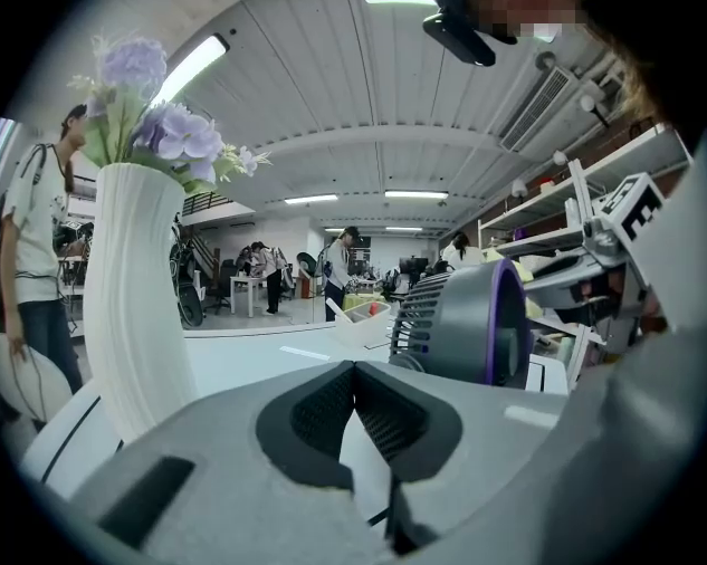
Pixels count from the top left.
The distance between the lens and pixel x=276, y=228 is 16 feet.
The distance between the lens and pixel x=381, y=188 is 11 feet.
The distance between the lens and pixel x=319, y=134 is 6 feet.
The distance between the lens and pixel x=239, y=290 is 10 feet.
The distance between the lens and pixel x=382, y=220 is 16 feet.
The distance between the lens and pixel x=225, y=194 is 11 feet.
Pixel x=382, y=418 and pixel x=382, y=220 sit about 17 feet from each other.
